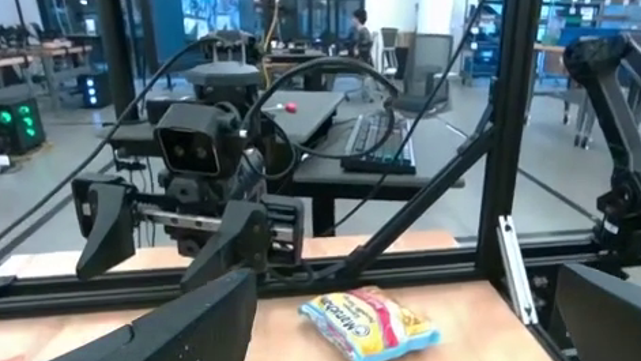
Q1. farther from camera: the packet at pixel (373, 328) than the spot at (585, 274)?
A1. Yes

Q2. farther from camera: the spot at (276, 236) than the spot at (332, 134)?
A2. No

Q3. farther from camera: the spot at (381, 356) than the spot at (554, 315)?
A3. No

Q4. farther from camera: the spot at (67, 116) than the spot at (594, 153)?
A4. Yes

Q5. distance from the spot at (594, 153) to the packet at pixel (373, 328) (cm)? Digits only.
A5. 440.7

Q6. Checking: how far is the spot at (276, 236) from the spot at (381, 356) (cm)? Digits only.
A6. 21.0

